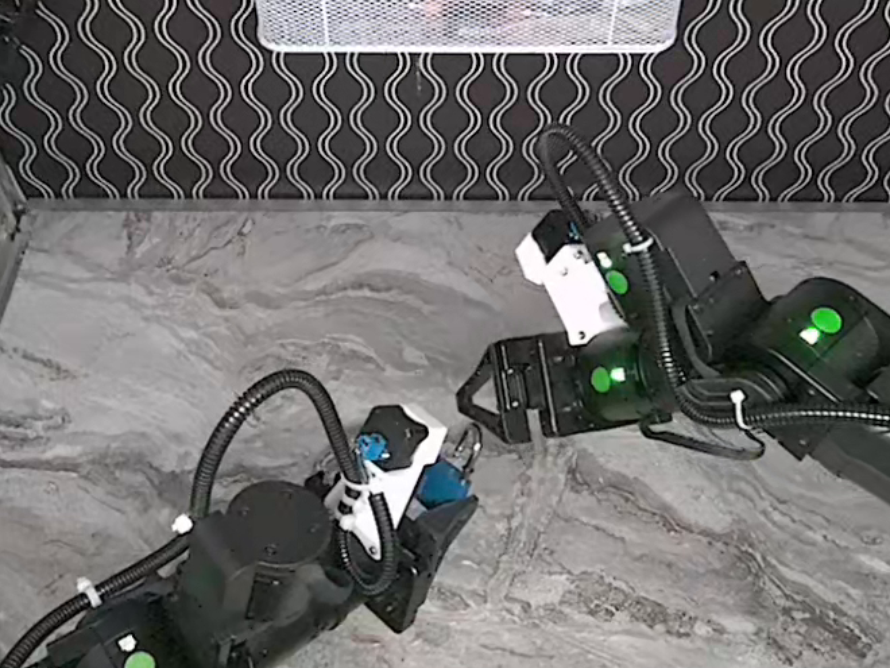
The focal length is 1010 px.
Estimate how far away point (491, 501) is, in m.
0.978
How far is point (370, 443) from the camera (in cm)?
57.9
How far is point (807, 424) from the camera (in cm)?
48.8
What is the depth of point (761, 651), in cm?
88.8
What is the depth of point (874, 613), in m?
0.910
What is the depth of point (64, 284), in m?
1.148
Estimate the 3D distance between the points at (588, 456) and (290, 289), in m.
0.389
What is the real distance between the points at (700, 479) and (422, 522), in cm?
45.1
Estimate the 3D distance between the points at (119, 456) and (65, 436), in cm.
7.9
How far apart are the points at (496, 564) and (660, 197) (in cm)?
48.1
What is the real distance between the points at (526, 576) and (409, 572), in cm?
34.9
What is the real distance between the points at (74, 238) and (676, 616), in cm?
79.6
